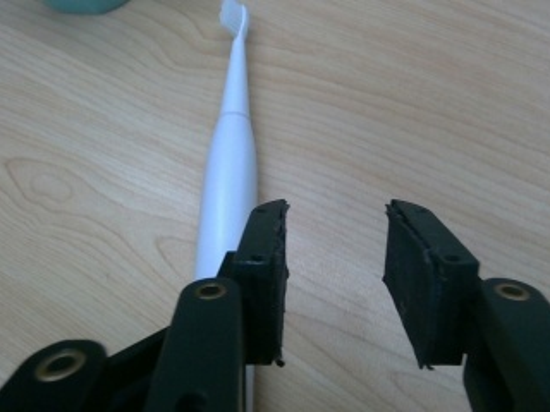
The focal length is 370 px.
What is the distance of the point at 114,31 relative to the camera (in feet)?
0.779

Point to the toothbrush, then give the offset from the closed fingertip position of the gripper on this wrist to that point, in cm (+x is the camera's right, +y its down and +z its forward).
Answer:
(227, 163), offset (-3.8, -2.5, 5.4)

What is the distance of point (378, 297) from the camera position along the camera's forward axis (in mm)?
155

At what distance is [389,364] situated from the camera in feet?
0.472

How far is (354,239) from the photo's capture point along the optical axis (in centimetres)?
16.6

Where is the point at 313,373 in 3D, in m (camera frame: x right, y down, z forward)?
(0.015, 0.066, 0.146)

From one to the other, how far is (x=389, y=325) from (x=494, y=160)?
96 millimetres

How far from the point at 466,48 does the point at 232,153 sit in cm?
14.8

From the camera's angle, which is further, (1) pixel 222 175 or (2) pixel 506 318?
(1) pixel 222 175

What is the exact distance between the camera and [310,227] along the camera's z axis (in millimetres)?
171

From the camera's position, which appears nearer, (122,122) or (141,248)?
(141,248)

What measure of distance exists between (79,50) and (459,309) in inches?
9.90

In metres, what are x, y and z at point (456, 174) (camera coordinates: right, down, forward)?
(0.087, -0.015, 0.173)

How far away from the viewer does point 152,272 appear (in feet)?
0.563

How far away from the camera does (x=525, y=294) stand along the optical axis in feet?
0.211

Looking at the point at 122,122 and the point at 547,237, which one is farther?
the point at 122,122

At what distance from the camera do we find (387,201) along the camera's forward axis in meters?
0.171
